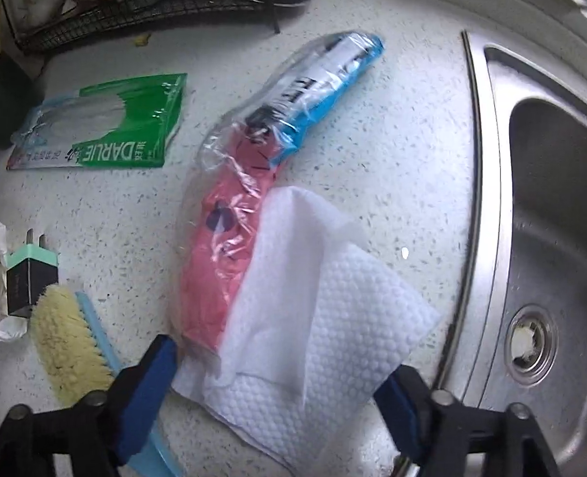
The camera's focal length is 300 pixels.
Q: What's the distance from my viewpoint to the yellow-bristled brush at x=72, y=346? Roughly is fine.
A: approximately 96 mm
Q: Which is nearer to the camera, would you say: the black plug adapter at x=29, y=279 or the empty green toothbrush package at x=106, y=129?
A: the black plug adapter
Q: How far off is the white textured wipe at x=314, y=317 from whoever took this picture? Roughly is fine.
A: approximately 104 mm
